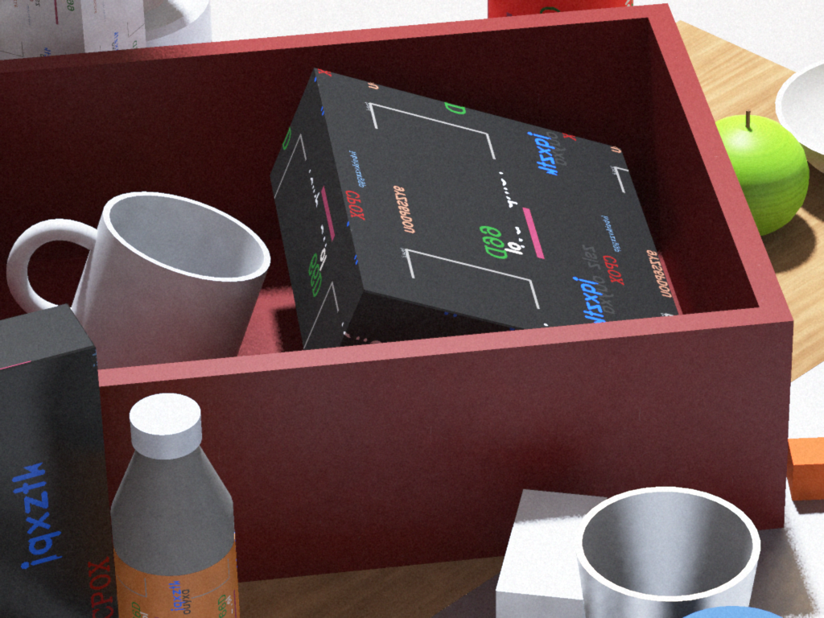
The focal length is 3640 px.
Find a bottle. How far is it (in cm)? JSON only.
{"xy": [173, 520], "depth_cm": 155.0}
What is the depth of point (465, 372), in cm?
166.5
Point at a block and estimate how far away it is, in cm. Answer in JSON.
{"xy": [544, 558], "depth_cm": 164.6}
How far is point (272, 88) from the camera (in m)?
1.901
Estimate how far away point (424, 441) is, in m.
1.683
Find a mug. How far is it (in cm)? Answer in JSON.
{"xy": [150, 293], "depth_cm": 171.7}
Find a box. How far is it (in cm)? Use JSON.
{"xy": [452, 221], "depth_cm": 177.1}
